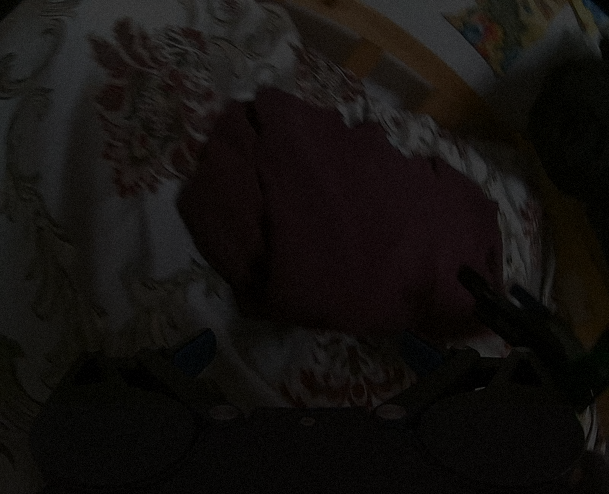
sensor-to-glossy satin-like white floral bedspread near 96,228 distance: 127 mm
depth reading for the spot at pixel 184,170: 200 mm
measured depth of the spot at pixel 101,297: 122 mm
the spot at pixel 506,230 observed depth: 428 mm
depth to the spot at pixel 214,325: 174 mm
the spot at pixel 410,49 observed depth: 366 mm
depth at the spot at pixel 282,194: 227 mm
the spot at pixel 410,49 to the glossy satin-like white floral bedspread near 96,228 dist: 516 mm
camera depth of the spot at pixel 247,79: 284 mm
